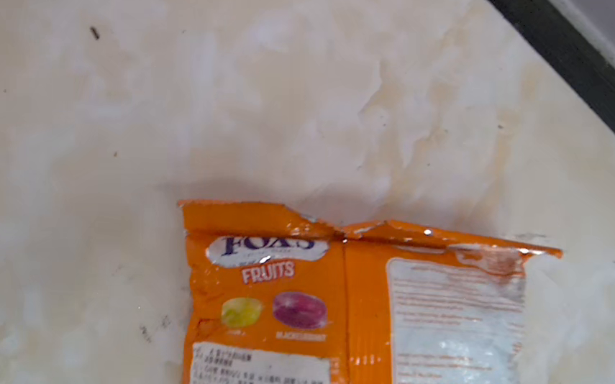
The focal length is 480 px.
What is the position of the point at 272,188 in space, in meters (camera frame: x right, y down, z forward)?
(-0.015, -0.001, 0.198)

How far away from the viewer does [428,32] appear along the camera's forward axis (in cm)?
22.3

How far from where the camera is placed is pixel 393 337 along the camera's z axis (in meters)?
0.162

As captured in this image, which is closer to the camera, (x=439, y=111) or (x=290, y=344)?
(x=290, y=344)

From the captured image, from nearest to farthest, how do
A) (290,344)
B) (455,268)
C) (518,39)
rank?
(290,344) < (455,268) < (518,39)

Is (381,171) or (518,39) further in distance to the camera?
(518,39)

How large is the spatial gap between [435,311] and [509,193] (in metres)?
0.074

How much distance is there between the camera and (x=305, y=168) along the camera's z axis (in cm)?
20.2

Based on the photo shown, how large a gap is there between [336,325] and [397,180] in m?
0.071

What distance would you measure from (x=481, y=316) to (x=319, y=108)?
98mm

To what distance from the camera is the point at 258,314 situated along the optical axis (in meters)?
0.162

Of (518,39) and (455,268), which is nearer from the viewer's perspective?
(455,268)

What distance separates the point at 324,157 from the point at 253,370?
86 mm

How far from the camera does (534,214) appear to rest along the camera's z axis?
0.706 feet

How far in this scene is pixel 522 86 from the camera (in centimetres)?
22.6

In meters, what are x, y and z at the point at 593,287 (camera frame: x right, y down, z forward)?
(0.117, 0.037, 0.214)

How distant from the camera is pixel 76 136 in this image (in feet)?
0.614

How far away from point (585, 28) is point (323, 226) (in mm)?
212

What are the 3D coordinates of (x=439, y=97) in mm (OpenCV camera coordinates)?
(56, -39, 218)

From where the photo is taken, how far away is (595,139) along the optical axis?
22.7cm

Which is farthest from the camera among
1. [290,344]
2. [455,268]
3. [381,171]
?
[381,171]

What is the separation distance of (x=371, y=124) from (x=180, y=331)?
4.39 inches

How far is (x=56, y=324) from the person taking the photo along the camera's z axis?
0.174 metres
